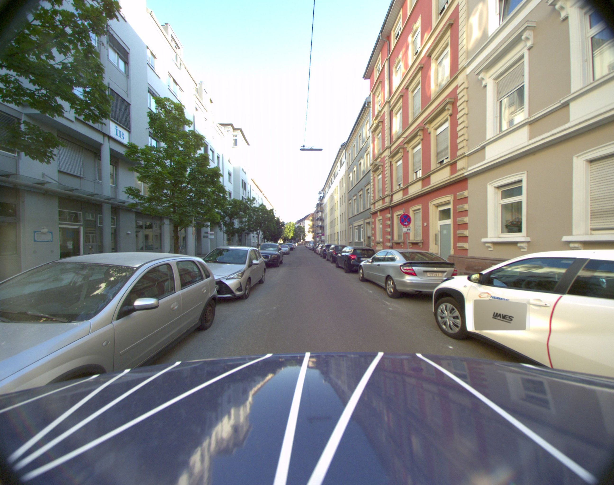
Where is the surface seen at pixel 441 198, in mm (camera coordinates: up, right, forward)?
(2247, 6414, 10374)

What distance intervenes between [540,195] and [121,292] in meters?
9.59

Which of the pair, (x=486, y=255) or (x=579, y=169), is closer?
(x=579, y=169)

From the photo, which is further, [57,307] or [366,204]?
[366,204]

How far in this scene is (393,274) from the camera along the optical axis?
603 centimetres

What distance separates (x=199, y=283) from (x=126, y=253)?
1187 centimetres

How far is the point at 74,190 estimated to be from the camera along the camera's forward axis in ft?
31.5

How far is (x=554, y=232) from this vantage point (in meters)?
5.80

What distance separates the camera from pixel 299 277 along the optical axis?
1038 centimetres

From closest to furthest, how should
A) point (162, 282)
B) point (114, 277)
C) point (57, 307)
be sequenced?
point (57, 307) → point (114, 277) → point (162, 282)

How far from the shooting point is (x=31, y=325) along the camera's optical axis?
1902 mm

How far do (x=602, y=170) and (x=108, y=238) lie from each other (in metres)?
17.2

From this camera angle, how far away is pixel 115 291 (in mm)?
2377

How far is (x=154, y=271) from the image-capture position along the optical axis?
3.00 meters

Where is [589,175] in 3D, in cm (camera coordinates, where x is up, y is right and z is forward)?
(166, 676, 517)

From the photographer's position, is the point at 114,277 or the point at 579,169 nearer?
the point at 114,277

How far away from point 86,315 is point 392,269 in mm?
6129

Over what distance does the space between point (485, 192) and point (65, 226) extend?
55.7 ft

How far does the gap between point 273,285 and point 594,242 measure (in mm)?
9261

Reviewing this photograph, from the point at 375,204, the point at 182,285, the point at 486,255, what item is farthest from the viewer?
the point at 375,204

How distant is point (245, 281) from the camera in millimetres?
6189

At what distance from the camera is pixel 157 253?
49.4ft

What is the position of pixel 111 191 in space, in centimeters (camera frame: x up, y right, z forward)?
(286, -1049, 1151)
